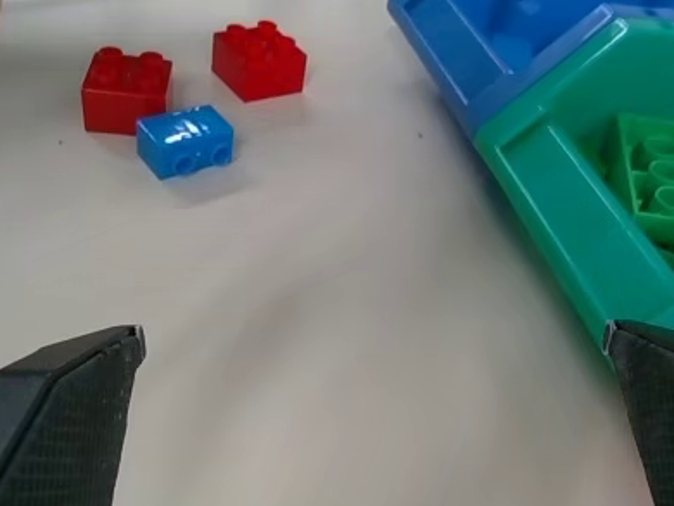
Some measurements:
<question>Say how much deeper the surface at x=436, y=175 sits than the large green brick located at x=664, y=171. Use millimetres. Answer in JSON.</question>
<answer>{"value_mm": 50}</answer>
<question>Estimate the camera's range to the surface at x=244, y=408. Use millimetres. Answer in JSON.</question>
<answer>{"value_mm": 192}</answer>
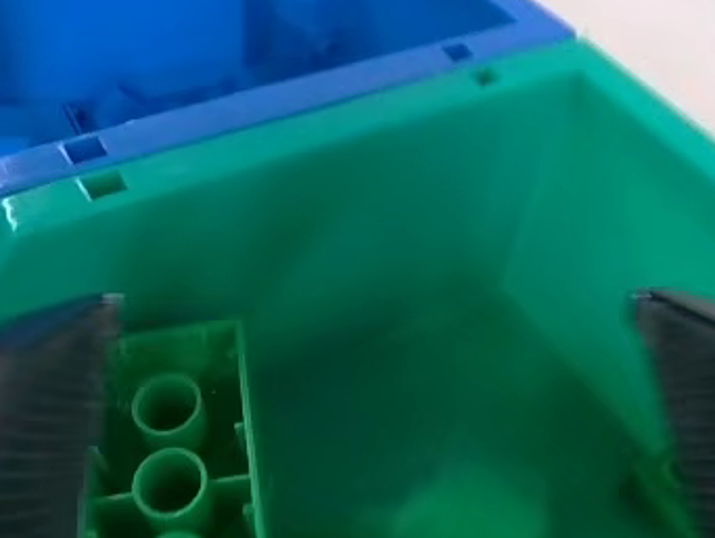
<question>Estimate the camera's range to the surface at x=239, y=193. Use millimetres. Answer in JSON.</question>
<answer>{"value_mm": 166}</answer>
